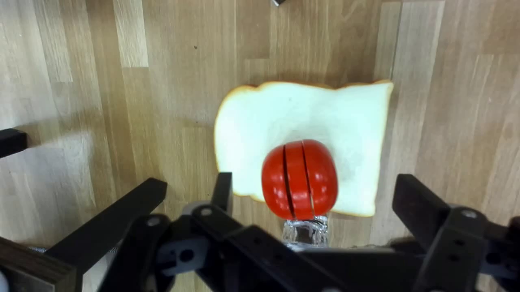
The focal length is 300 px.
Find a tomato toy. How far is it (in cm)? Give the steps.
Position in the image: (298, 168)
Endpoints: (293, 141), (305, 219)
Span in the image = sqrt((305 - 293)**2 + (219 - 141)**2) = 79 px
Physical span ~ 4.9 cm
Distance = focal length * physical span / span in the image = 300 * 4.9 / 79 = 18.6 cm
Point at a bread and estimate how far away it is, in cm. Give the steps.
Position in the image: (278, 112)
Endpoints: (215, 125), (381, 149)
Span in the image = sqrt((381 - 215)**2 + (149 - 125)**2) = 168 px
Physical span ~ 12.5 cm
Distance = focal length * physical span / span in the image = 300 * 12.5 / 168 = 22.3 cm
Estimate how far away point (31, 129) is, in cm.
30.2
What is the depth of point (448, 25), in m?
0.202
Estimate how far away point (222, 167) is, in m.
0.245
